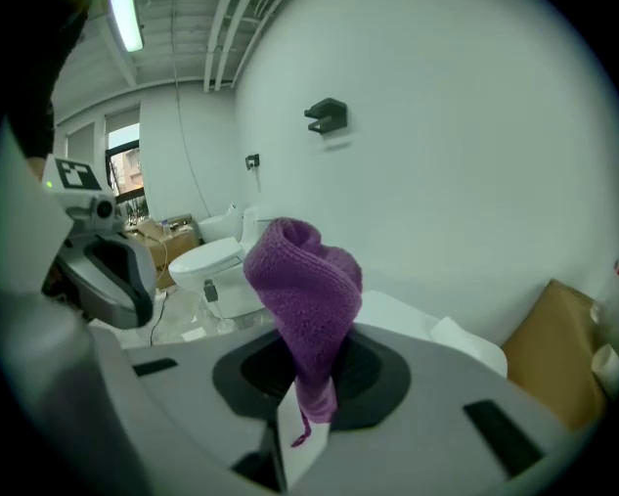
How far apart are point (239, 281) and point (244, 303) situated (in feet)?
0.61

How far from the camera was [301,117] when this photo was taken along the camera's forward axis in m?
0.65

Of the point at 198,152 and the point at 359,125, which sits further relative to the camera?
the point at 198,152

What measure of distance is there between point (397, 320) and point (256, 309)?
0.90 meters

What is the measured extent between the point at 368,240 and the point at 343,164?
0.33m

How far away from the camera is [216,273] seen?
68.6 centimetres

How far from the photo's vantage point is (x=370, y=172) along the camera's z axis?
47.0cm

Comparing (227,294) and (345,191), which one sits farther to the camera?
(227,294)

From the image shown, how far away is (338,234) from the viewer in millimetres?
694

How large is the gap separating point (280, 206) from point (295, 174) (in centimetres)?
34.7

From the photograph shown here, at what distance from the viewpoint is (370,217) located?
528mm

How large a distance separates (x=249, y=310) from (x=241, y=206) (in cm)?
137.8

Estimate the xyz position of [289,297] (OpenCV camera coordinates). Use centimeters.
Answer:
(-1.0, 2.5, 7.1)

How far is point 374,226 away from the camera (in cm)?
52.4

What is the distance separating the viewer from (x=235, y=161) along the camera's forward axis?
1.97 metres

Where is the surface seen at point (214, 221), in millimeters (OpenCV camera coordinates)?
(-1192, -331, 1658)

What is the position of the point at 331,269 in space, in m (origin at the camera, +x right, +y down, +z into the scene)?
(0.011, 0.010, 0.070)

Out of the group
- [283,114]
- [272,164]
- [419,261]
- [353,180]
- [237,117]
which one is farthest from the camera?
[237,117]

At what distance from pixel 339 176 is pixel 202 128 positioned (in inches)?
95.95

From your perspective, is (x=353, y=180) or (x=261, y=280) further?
(x=353, y=180)

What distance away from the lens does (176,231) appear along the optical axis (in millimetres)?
1266

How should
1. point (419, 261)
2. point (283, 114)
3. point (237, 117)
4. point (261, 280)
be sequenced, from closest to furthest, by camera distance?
point (261, 280) < point (419, 261) < point (283, 114) < point (237, 117)

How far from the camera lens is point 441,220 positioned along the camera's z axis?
32.8cm
